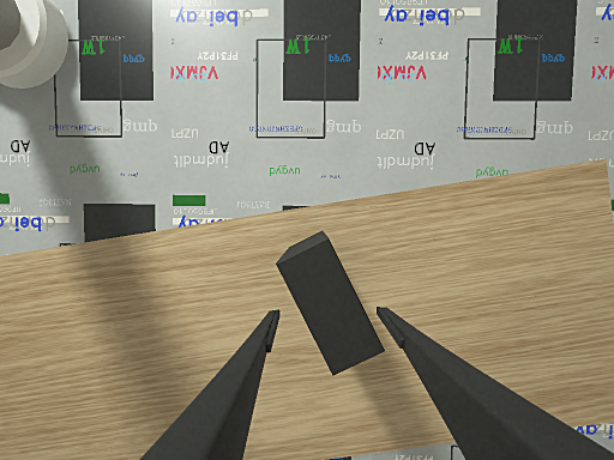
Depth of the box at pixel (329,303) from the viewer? 143 millimeters
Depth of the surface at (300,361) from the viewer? 232 millimeters
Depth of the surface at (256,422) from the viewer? 236 millimeters
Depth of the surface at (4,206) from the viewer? 233 millimeters
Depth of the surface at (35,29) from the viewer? 204 millimeters
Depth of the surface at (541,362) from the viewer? 227 millimeters
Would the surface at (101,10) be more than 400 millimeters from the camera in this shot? no
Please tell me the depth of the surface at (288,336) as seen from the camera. 231 millimeters
